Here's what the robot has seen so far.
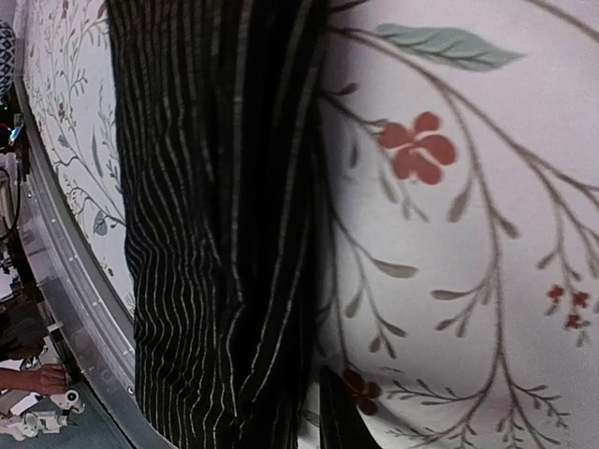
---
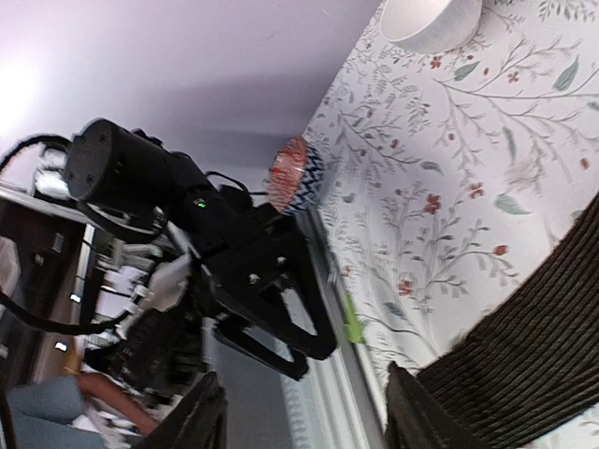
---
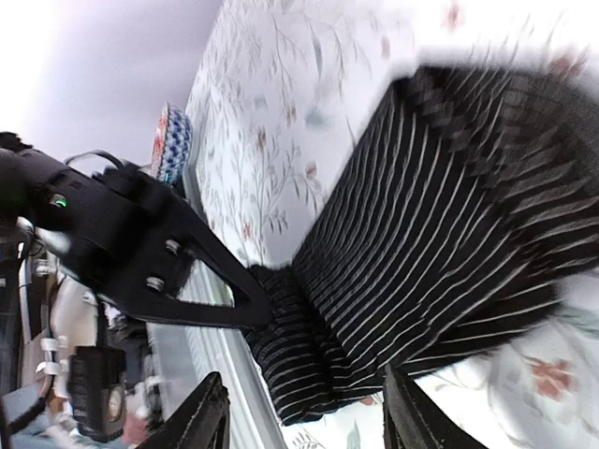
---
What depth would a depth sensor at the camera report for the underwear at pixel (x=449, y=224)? approximately 104 millimetres
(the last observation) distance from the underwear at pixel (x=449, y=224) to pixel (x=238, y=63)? approximately 316 millimetres
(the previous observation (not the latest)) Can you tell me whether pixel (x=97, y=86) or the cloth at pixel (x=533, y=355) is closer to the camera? the cloth at pixel (x=533, y=355)
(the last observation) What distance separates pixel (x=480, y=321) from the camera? approximately 93 millimetres
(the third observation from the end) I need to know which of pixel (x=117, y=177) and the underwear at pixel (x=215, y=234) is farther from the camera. pixel (x=117, y=177)
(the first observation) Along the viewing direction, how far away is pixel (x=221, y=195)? approximately 77 millimetres
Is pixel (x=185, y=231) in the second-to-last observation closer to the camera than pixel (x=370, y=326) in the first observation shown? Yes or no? no
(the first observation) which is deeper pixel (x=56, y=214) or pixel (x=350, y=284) pixel (x=56, y=214)
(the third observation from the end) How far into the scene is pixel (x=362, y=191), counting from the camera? approximately 70 millimetres
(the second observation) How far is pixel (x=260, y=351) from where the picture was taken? approximately 224 millimetres
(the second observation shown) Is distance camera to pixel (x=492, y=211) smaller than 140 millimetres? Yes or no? no
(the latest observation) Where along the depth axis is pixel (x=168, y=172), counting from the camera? approximately 392 millimetres
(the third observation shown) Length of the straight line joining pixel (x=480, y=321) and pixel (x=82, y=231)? approximately 169 millimetres
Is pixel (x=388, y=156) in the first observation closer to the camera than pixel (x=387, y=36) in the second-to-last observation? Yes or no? yes
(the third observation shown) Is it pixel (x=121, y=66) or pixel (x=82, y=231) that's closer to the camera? pixel (x=82, y=231)
